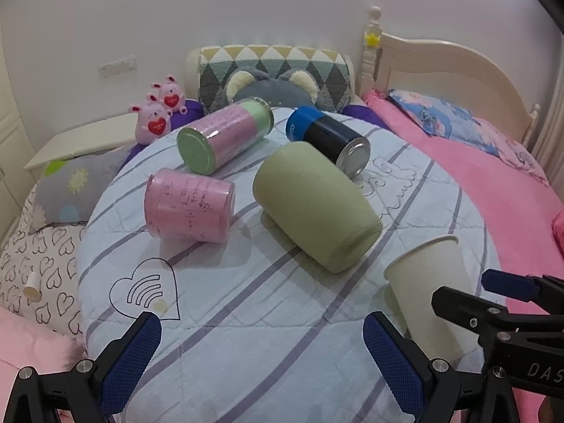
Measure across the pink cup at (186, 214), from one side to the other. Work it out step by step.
True size ≈ 5.3 cm
Edge pixels: (182, 238), (194, 174)
Size in the image = sqrt((194 - 182)^2 + (238 - 174)^2) = 65 px
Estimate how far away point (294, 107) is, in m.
0.808
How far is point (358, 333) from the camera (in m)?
0.168
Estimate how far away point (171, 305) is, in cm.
18.0
